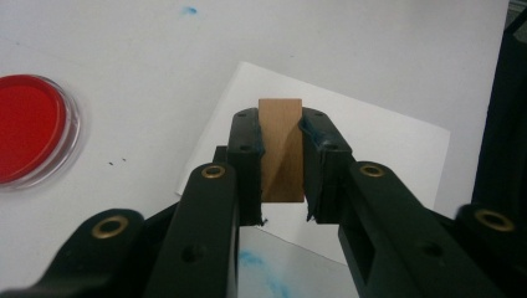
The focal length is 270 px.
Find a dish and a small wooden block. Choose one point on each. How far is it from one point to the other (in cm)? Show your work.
Dish: pixel (29, 127), depth ≈ 17.5 cm
Small wooden block: pixel (281, 149), depth ≈ 10.1 cm
Difference across the image ≈ 16.0 cm
Depth difference = 17.5 - 10.1 = 7.4 cm
Straight-line distance = √(difference across the image² + depth difference²) = √(16.0² + 7.4²) = 17.6 cm
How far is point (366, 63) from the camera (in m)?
0.191
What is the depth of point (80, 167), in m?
0.179
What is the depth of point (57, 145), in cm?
17.2
